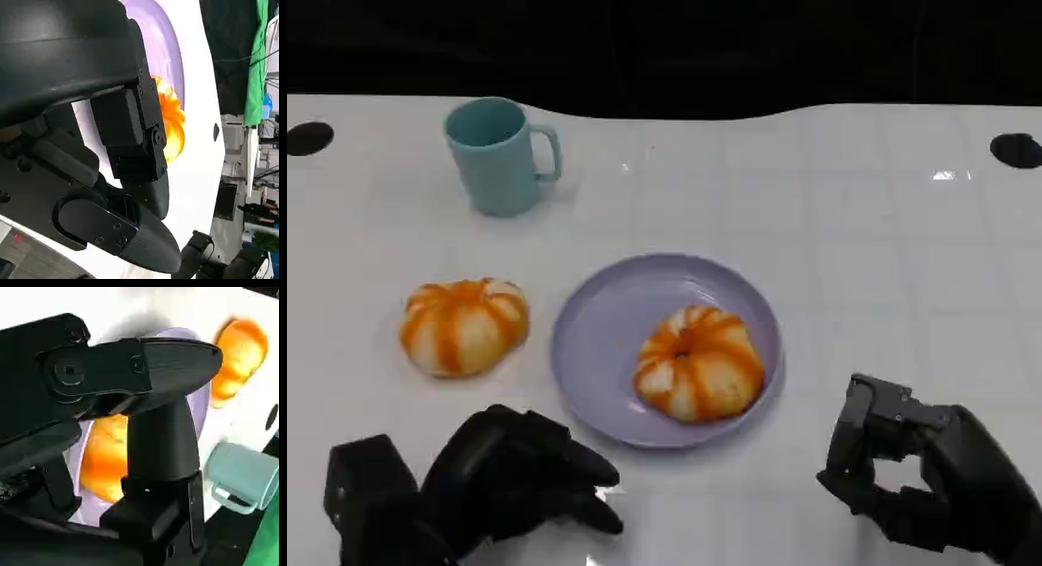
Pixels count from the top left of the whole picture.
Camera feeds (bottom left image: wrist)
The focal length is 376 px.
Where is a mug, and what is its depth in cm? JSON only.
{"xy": [244, 476], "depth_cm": 52.4}
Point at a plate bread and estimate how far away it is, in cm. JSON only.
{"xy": [103, 451], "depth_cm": 27.7}
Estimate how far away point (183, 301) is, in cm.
33.5
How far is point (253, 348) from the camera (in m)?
0.41
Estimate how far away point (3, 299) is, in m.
0.20
